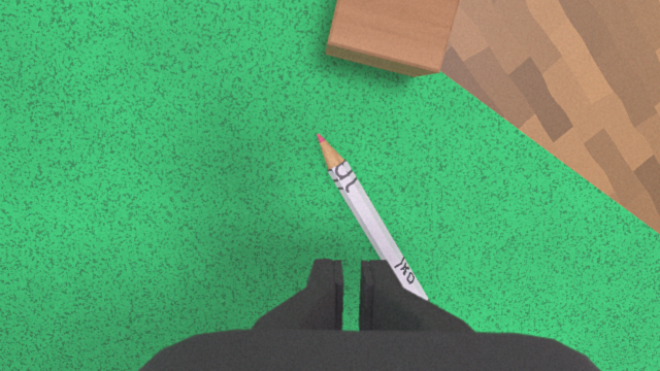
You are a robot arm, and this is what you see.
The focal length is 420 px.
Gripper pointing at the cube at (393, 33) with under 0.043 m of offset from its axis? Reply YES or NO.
NO.

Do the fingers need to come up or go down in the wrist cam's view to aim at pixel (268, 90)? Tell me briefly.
Up, in the camera frame.

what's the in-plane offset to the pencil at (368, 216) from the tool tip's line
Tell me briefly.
Adjust 0.014 m right and 0.004 m up.

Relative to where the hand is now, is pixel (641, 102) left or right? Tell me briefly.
Looks like right.

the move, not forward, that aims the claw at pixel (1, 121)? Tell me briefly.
0.163 m left and 0.050 m up, roughly.

